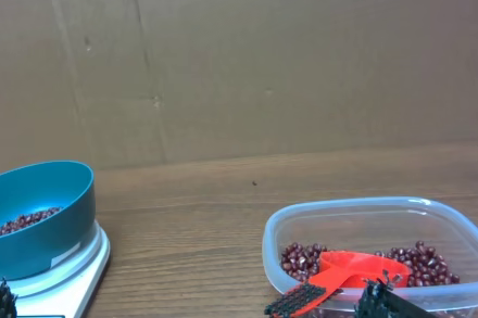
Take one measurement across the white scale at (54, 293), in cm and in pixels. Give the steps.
True span ≈ 7.5 cm
Opposite edges: (15, 280), (83, 312)
Span in the image = √((83 − 15)² + (312 − 280)²) = 75 px
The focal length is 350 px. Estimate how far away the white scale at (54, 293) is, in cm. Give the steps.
Depth = focal length × true span ÷ span in the image = 350 × 7.5 ÷ 75 = 35.0 cm
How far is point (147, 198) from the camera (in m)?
0.55
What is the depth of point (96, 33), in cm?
58.0
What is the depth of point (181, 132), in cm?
62.8
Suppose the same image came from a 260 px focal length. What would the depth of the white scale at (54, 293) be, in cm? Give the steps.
Depth = focal length × true span ÷ span in the image = 260 × 7.5 ÷ 75 = 26.0 cm
